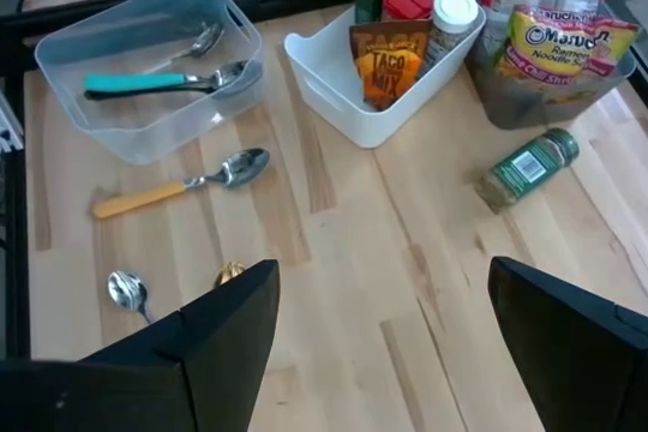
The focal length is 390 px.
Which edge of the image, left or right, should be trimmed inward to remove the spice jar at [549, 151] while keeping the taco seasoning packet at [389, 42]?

right

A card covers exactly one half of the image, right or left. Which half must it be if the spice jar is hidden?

right

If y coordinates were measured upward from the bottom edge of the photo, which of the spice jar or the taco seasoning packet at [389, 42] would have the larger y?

the taco seasoning packet

